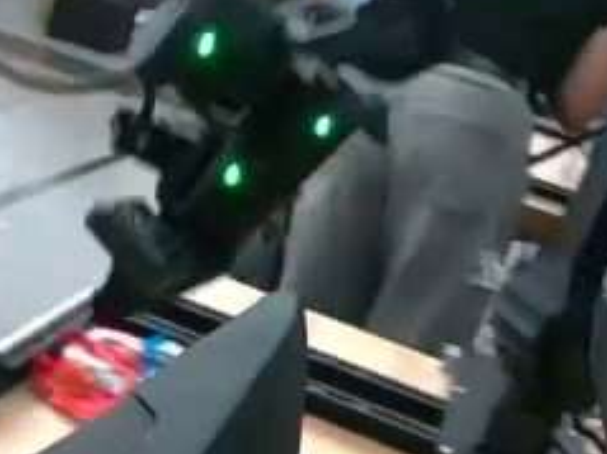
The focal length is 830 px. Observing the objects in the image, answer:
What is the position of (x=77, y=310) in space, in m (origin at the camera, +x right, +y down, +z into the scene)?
(-0.187, 0.069, 0.712)

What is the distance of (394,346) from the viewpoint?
0.827m

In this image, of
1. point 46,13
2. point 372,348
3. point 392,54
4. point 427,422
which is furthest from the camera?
point 46,13

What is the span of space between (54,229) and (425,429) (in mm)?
2608

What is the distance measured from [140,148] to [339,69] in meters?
0.136

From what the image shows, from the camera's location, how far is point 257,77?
1.472 feet

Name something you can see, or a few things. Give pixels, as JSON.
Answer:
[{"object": "person", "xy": [453, 110]}]

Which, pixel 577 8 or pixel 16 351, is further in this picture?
pixel 16 351

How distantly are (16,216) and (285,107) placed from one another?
282.4 centimetres

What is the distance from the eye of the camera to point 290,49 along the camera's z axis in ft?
1.477

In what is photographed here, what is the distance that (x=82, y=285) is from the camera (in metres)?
2.744

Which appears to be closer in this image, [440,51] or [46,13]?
[440,51]

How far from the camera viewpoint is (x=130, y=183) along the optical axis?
3.740m

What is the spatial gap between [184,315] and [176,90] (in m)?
0.336

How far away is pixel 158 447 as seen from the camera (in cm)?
6.8

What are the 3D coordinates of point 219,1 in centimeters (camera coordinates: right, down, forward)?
(-4.3, -11.9, 43.3)

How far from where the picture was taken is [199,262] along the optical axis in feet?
1.624

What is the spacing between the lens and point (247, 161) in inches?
18.68
